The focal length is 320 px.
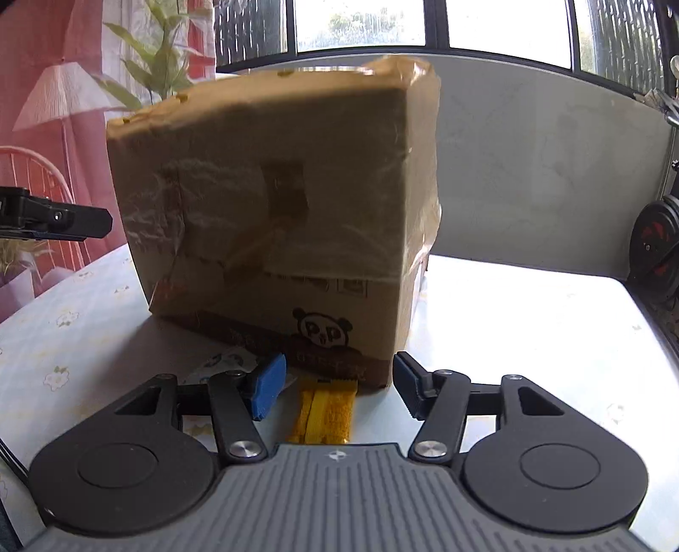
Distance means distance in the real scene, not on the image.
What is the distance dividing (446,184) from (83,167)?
1.385 metres

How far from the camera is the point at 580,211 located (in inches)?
47.66

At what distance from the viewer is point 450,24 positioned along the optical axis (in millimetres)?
1075

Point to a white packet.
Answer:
(225, 363)

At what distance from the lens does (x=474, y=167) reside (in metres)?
1.290

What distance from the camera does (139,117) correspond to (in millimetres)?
202

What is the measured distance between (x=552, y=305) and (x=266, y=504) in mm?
387

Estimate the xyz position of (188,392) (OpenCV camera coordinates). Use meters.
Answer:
(-0.045, 0.033, 0.084)

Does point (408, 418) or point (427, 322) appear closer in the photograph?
point (408, 418)

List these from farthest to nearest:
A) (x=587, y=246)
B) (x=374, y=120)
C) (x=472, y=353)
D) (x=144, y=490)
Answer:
(x=587, y=246) > (x=472, y=353) > (x=374, y=120) > (x=144, y=490)

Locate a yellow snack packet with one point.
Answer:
(327, 410)

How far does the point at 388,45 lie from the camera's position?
1.213m

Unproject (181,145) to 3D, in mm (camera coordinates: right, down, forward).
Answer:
(-112, -97, 192)

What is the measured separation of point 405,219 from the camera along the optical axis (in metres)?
0.167

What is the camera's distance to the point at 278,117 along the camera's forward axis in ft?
0.516

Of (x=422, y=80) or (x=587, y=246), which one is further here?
(x=587, y=246)

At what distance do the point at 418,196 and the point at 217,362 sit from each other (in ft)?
0.610

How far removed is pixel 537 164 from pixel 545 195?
16.1cm

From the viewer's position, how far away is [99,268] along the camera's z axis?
465 mm
